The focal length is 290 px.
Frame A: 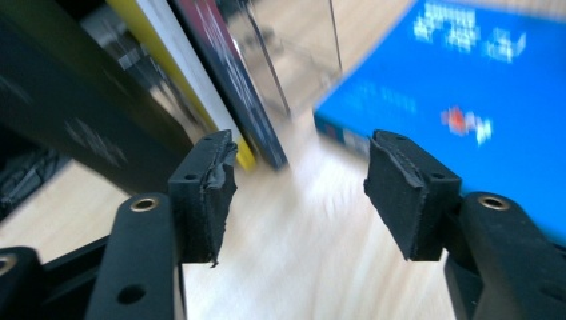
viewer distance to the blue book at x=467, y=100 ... 220 mm
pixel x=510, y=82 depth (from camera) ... 217 mm
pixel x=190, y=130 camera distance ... 340 mm
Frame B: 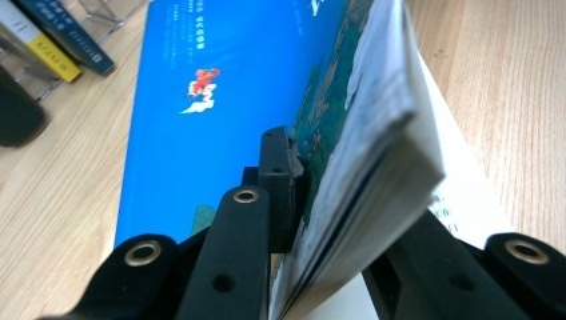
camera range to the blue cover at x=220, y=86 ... 194 mm
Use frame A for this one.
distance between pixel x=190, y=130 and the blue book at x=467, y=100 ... 278 mm
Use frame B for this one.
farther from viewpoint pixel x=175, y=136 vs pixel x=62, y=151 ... pixel x=62, y=151
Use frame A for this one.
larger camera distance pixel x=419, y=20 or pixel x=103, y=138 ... pixel x=419, y=20
